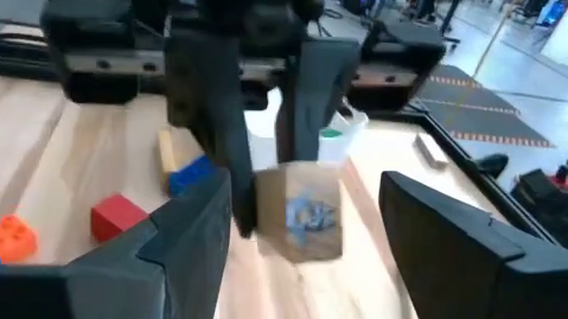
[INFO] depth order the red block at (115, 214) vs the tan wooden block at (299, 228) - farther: red block
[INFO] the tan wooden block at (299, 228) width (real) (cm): 3.0
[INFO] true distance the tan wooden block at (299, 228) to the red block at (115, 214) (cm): 24.8
